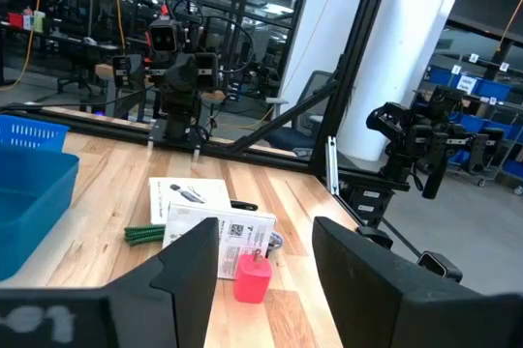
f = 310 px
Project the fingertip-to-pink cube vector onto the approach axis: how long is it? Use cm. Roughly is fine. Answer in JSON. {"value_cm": 17}
